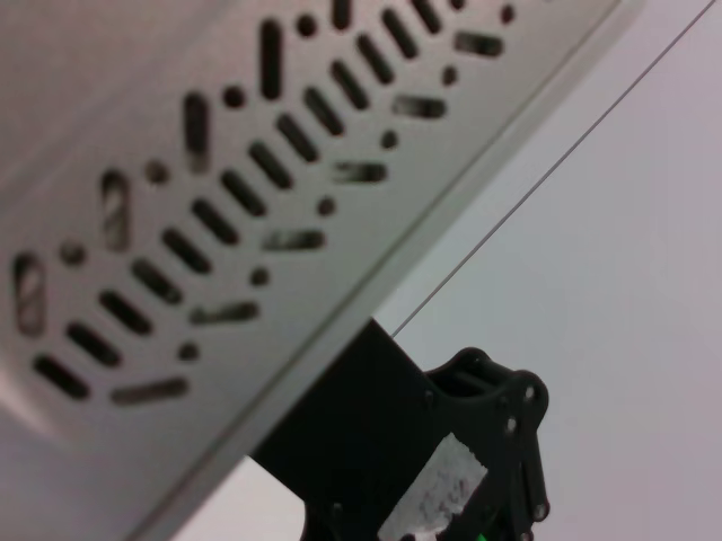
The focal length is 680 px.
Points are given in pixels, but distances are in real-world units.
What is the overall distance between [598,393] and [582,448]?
0.039 meters

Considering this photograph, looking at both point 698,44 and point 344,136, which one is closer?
point 344,136

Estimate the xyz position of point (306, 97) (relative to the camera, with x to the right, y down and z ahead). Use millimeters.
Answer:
(-7, -18, 72)

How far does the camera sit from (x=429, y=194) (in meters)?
0.078

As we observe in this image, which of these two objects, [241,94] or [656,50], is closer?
[241,94]

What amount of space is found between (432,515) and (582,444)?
349 millimetres

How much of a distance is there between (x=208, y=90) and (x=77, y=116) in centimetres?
1.2

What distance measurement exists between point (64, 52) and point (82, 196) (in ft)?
0.042

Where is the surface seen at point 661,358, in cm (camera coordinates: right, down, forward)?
(19.8, 5.9, 46.5)

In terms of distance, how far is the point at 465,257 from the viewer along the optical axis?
57.8 cm

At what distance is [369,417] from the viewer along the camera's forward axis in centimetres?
14.3

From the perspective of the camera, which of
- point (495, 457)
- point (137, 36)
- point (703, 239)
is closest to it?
point (137, 36)

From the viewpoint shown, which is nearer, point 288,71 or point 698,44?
point 288,71

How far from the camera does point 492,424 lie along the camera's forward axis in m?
0.157

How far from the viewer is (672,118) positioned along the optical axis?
1.727ft

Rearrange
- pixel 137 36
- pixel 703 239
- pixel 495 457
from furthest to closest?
1. pixel 703 239
2. pixel 495 457
3. pixel 137 36

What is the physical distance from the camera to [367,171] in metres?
0.076

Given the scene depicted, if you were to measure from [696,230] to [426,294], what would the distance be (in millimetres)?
212

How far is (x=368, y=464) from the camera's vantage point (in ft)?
0.475

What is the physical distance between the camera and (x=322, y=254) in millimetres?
74

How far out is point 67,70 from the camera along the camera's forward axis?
2.40 inches

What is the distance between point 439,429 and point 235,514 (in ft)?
0.861

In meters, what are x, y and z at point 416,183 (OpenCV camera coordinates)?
(0.005, -0.010, 0.077)
